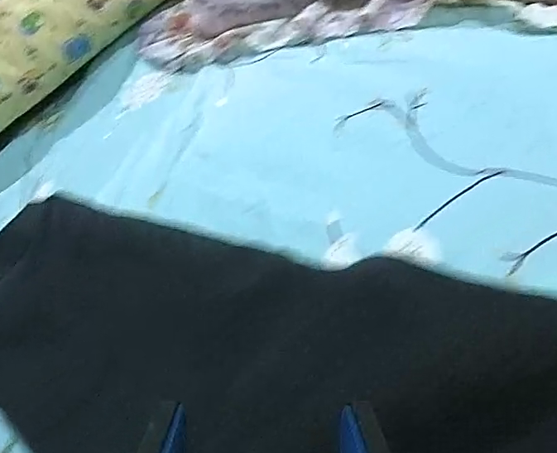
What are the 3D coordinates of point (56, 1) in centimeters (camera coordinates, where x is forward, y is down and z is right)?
(47.1, -24.6, -23.1)

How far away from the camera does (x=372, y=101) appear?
31.3 centimetres

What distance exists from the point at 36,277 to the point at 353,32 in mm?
284

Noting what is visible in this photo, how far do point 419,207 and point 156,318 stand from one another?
13.6 cm

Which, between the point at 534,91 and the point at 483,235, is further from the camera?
the point at 534,91

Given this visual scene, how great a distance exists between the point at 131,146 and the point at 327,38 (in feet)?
0.595

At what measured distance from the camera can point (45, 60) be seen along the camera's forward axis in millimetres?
484

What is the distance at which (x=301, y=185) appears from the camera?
29.2cm

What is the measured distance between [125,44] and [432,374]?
51.8 cm

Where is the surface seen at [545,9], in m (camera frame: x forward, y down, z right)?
(0.294, -0.153, 0.182)

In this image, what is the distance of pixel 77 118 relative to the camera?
1.609 feet

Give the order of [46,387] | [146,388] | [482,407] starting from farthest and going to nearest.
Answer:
[46,387] > [146,388] > [482,407]

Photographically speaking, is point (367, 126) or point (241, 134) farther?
point (241, 134)

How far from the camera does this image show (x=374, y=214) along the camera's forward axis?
0.833ft

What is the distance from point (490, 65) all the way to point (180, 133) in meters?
0.233

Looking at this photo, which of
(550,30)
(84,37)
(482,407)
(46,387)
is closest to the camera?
(482,407)

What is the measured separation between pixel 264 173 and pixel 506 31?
0.624ft

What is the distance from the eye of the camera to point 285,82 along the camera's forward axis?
14.67 inches

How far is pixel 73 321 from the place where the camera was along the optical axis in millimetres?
243

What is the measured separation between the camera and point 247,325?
0.644 ft

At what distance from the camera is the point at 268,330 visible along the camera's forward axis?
18.9 centimetres

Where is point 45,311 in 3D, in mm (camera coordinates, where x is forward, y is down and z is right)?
(254, 44, -126)

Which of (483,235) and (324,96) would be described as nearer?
(483,235)
